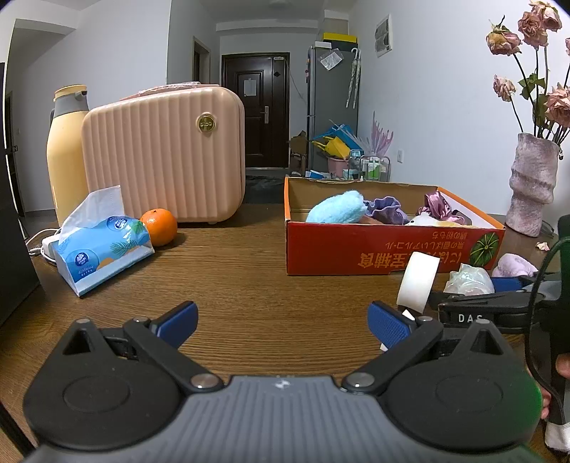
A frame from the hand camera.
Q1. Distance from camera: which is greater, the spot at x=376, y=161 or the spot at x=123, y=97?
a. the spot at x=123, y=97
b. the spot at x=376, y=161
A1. a

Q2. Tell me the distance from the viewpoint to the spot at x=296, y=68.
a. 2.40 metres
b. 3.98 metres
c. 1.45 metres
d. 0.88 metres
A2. b

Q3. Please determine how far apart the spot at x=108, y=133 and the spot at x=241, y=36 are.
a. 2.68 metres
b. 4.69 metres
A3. b

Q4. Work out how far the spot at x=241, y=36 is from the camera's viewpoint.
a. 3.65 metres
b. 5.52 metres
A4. a

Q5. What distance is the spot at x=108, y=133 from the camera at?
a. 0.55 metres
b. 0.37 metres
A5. b

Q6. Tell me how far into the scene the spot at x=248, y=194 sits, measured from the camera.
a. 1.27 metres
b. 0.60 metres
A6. a

